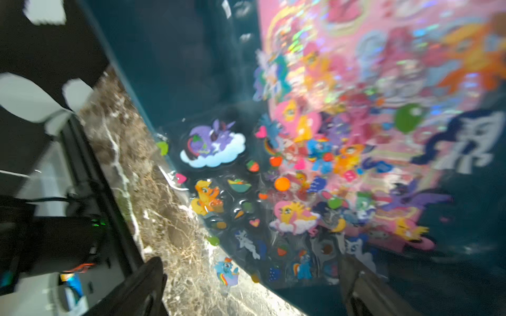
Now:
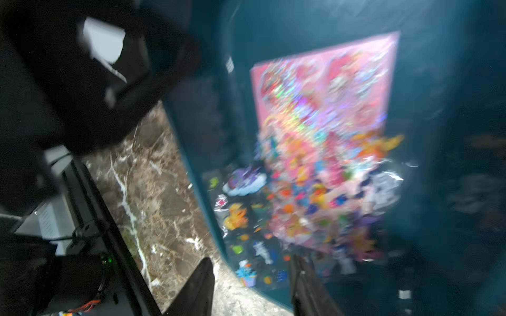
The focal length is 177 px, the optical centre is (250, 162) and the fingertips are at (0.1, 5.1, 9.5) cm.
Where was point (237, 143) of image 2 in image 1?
[228, 75]
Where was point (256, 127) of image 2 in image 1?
[258, 40]
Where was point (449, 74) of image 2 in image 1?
out of view
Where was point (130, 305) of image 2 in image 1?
[122, 271]
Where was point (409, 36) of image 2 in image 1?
out of view
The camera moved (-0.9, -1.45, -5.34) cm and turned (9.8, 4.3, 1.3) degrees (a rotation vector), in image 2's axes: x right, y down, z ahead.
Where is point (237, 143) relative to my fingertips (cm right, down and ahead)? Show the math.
Match in image 1: (228, 75)
Lens distortion: small
Without the rotation = (228, 75) rotated by (-9.8, -4.3, -1.3) degrees = (215, 110)
Parallax in y = 110 - 143 = -33 px
Pixels from centre = 110 - 162 = -52 px
Depth = (focal length * move down - pixels from centre * move ahead) / parallax = (177 * (-1.45) - (-52) * (-5.34)) / (-33) = (-256.65 - 277.68) / (-33) = -534.33 / (-33) = 16.2 cm
Right of the camera ~ -1.2 cm
Down from the camera ~ -1.5 cm
From the fingertips = (right, down, depth) - fingertips = (-1.2, -1.5, 16.2) - (0.1, 5.1, 9.5) = (-1.3, -6.6, 6.7) cm
Between the fingers? no
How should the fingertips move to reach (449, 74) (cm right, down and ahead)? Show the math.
Match in image 1: out of view, so can't triangulate
Depth ~ 10.1 cm
Right of the camera ~ 11.4 cm
Down from the camera ~ -4.7 cm
From the fingertips = (right, down, depth) - fingertips = (11.4, -4.7, 10.1) - (0.1, 5.1, 9.5) = (11.3, -9.8, 0.6) cm
Between the fingers? no
